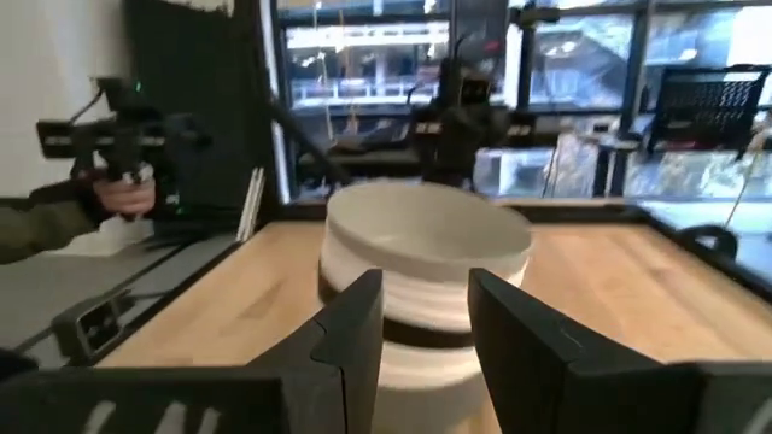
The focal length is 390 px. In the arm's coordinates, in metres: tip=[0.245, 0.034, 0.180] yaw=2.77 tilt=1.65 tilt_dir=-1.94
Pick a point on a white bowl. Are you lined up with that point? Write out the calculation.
White bowl: pixel (422, 230)
Where the gripper would land if lowered straight down: below the picture
Offset right in the picture ≈ 0.019 m
Offset up in the picture ≈ 0.252 m
Picture right, in the arm's axes = (cos(yaw), sin(yaw)) = (cos(2.77), sin(2.77)) = (-0.932, 0.363)
Picture up, in the arm's axes = (-sin(yaw), cos(yaw)) = (-0.363, -0.932)
Move = offset right * picture right + offset up * picture up = 0.019 * (-0.932, 0.363) + 0.252 * (-0.363, -0.932) = (-0.109, -0.228) m
New position = tip + move = (0.245, 0.034) + (-0.109, -0.228) = (0.136, -0.194) m
Length of the move = sqrt((-0.109)^2 + (-0.228)^2) = 0.253 m
Lined up (within 0.02 m)? 0.253 >= 0.02, so no
